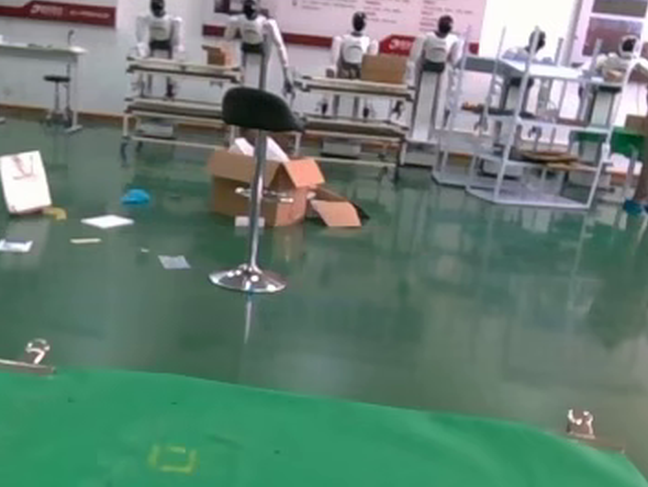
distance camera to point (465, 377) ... 2.63 m
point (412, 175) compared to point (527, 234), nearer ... Point (527, 234)
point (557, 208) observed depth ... 5.25 m
